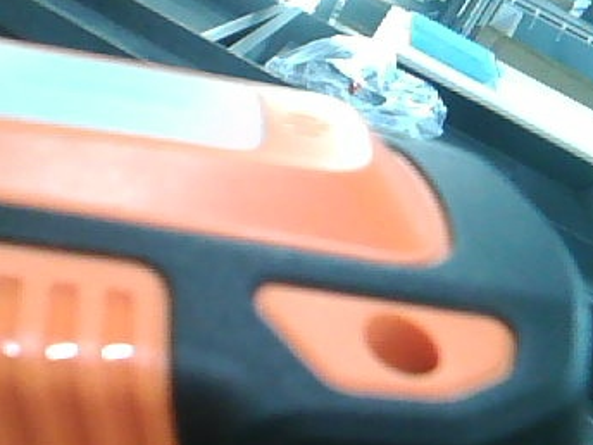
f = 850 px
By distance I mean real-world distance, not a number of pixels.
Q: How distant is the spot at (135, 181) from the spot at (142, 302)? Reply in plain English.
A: Somewhere around 1.3 cm.
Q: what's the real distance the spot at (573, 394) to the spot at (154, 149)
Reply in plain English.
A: Best guess: 3.9 cm.
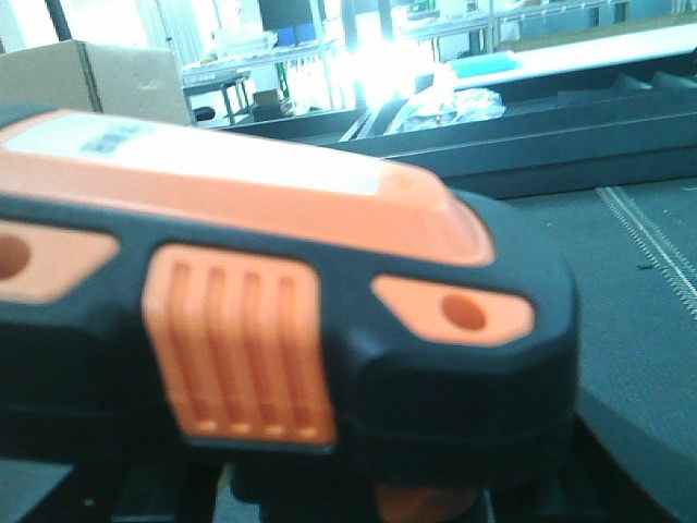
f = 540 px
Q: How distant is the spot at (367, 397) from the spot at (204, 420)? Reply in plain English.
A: Somewhere around 2.1 cm.
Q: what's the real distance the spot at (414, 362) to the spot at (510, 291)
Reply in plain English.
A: Best guess: 1.8 cm.
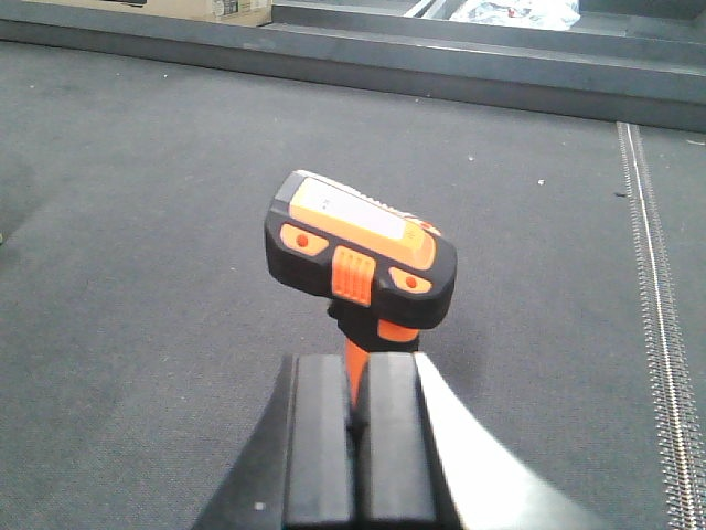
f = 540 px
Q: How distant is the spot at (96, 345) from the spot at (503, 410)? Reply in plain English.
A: Somewhere around 32.6 cm.
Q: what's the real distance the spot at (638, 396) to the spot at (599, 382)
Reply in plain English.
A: Best guess: 2.7 cm.
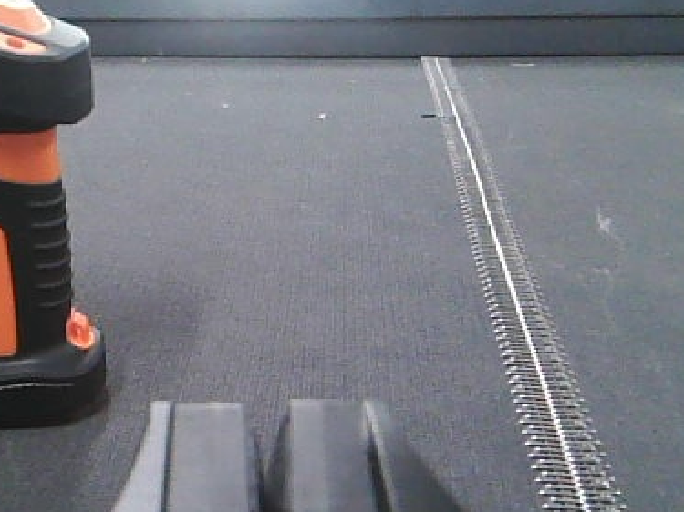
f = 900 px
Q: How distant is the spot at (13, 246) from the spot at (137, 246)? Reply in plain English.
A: Somewhere around 18.4 cm.
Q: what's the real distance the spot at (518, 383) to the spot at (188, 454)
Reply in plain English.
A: Best guess: 32.3 cm.
